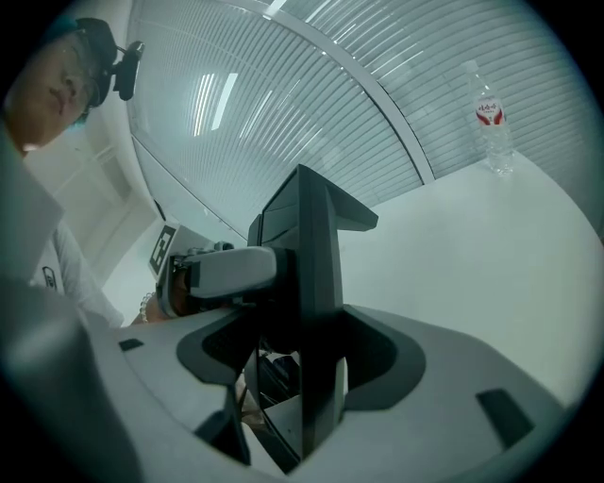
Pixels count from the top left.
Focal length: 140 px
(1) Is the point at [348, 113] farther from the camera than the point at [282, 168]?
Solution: no
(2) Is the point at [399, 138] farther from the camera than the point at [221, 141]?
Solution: no
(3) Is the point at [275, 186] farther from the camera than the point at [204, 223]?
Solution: no
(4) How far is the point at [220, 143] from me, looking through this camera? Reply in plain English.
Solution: The point at [220, 143] sits about 50.8 cm away.
